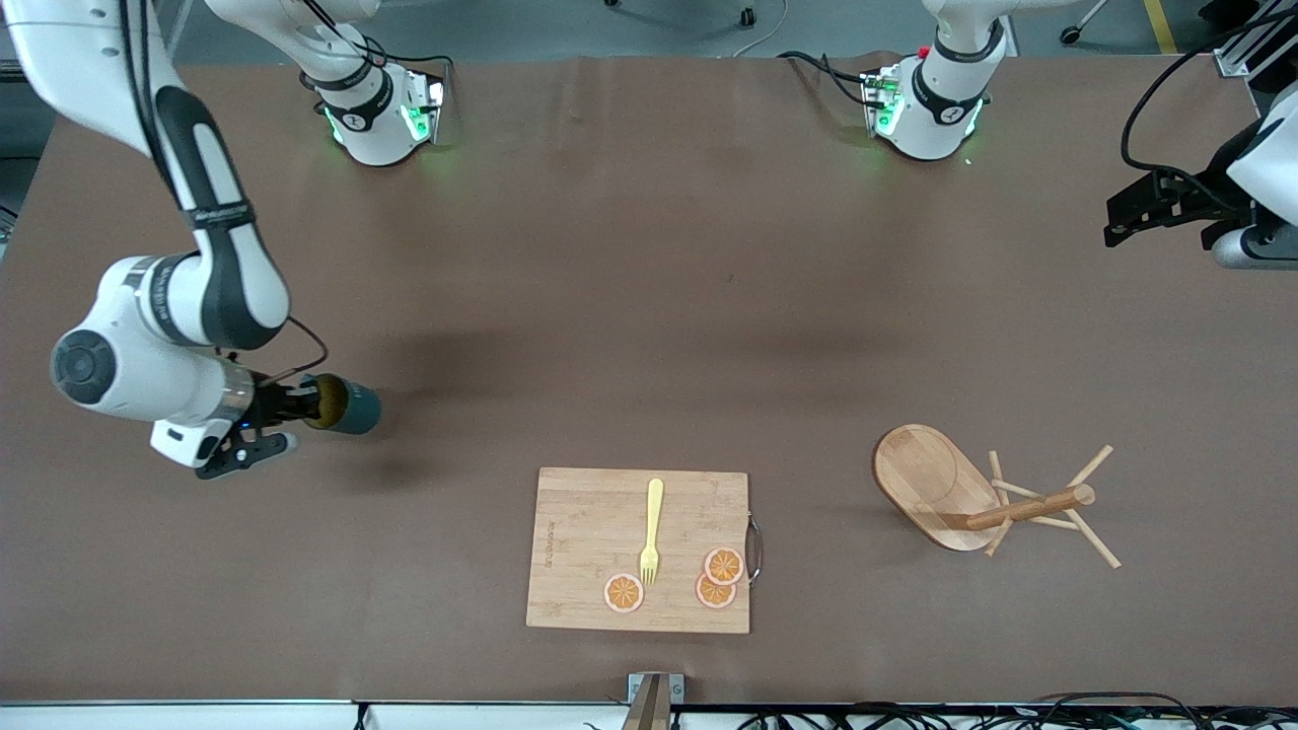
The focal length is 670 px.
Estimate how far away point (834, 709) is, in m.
0.960
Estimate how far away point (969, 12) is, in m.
0.967
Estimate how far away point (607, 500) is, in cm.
104.3
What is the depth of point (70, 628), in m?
1.000
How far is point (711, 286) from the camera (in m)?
1.188
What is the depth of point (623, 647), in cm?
98.1
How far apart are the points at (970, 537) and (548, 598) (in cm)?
64.5
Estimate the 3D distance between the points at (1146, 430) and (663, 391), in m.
0.784
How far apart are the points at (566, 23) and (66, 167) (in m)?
1.688
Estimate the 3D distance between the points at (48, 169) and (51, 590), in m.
0.814
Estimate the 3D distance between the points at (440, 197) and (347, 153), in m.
0.200
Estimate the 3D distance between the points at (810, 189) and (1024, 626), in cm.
80.8
